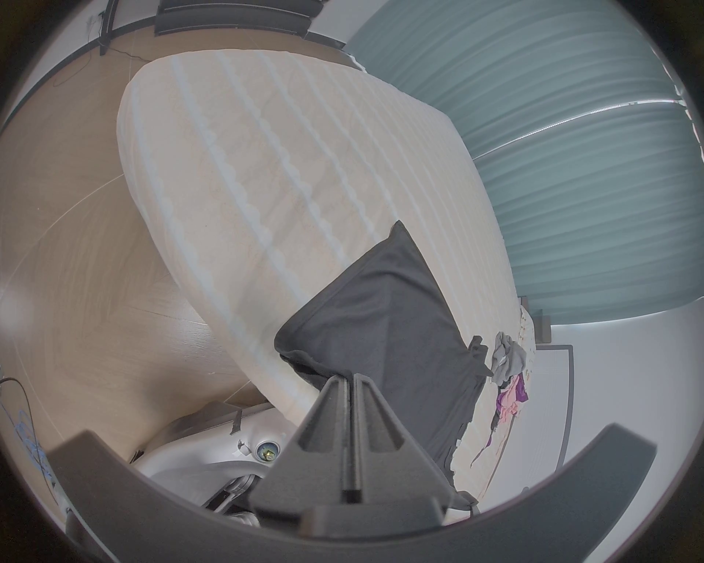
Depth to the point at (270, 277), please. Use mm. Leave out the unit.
194

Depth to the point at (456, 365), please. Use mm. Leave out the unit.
399

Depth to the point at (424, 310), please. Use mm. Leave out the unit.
340

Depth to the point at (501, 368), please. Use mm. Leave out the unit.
570

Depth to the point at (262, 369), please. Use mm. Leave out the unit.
184

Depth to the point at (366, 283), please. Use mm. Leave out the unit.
263

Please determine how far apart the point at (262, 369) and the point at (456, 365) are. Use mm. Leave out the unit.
422

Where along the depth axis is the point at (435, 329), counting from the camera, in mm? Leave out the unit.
357

